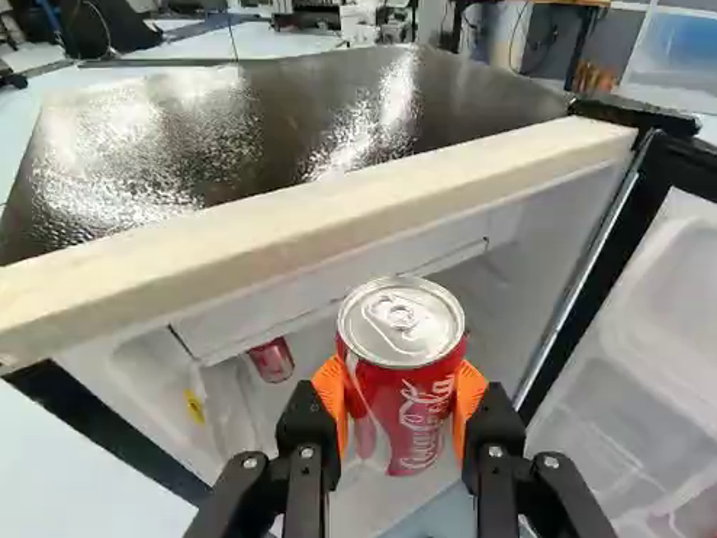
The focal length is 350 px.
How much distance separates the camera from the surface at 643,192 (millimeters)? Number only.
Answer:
290
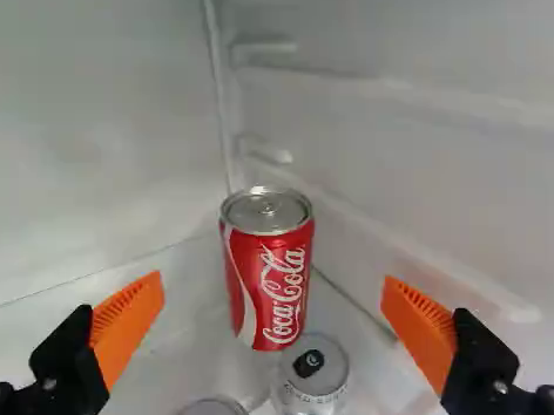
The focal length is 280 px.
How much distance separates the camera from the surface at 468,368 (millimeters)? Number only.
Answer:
107
